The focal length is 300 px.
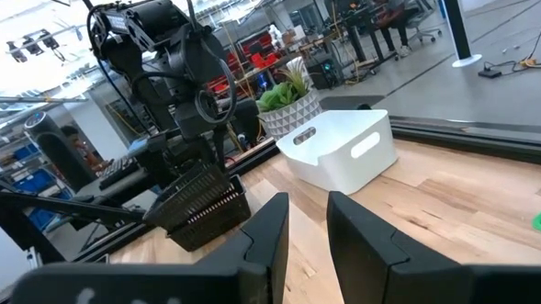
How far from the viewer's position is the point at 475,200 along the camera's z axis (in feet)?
1.070

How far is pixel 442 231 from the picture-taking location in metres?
0.309

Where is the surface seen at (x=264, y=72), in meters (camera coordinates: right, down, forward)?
(-0.083, -1.085, 4.054)

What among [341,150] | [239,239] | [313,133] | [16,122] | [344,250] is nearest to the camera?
[239,239]

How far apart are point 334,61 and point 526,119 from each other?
2.707 meters

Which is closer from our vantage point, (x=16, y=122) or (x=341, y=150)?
(x=341, y=150)

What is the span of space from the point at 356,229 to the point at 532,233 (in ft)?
0.934

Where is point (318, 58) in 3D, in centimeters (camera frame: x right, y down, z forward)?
(67.8, -132.2, 418.4)

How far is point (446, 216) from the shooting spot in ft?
1.069

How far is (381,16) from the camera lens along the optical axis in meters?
4.013

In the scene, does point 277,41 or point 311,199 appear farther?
point 277,41

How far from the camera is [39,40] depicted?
12.967 feet

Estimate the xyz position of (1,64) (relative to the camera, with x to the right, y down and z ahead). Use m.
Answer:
(-3.421, -1.110, 3.879)

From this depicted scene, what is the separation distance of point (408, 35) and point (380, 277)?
4754mm

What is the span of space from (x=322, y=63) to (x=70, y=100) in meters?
3.520

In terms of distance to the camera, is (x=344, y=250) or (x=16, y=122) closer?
(x=344, y=250)

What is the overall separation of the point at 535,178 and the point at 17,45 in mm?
5196

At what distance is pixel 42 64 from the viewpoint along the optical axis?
404.5 cm

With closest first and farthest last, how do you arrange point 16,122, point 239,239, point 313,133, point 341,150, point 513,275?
1. point 513,275
2. point 239,239
3. point 341,150
4. point 313,133
5. point 16,122

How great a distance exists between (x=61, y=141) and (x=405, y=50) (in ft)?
14.248

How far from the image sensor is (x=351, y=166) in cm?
44.6

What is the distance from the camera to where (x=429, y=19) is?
13.115ft

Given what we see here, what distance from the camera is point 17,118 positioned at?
4009 mm
